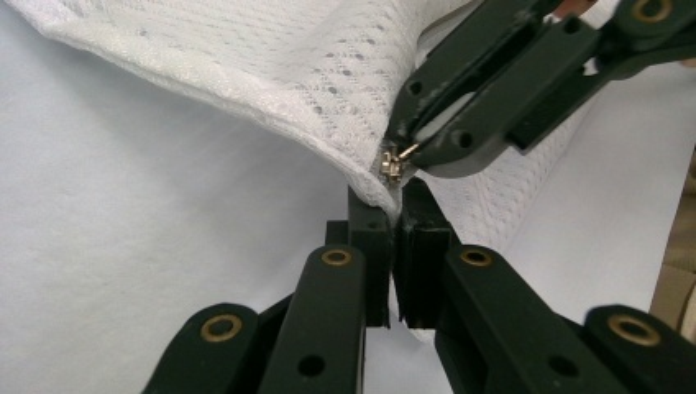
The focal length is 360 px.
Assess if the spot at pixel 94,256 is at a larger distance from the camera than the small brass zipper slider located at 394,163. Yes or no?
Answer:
yes
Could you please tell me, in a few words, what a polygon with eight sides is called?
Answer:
An octagon
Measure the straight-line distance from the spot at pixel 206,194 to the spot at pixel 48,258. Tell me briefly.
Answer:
Close to 0.044 meters.
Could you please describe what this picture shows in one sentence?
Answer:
Robotic gripper fingers are holding the edge of a piece of mesh fabric, close to a small metal zipper slider, above a plain surface.
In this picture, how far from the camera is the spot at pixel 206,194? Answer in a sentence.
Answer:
It's about 0.115 meters away.
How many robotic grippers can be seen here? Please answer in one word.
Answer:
Two
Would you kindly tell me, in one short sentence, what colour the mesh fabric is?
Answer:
The mesh fabric is white.
